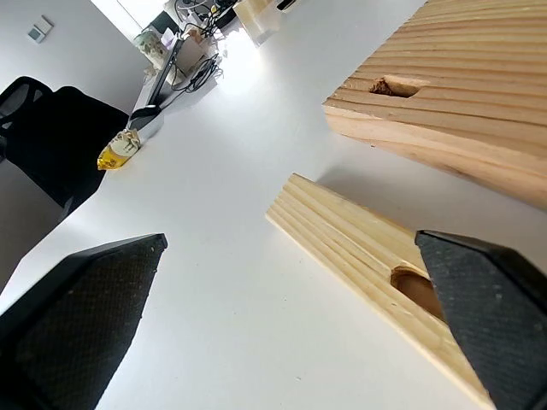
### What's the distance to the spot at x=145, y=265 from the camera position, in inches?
3.2in.

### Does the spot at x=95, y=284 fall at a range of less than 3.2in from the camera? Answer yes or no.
Yes.

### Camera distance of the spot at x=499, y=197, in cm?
11.5cm.

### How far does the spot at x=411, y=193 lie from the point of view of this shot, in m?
0.140m.

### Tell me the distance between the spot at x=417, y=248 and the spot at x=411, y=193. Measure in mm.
49mm.

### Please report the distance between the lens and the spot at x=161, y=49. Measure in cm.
91.8cm.

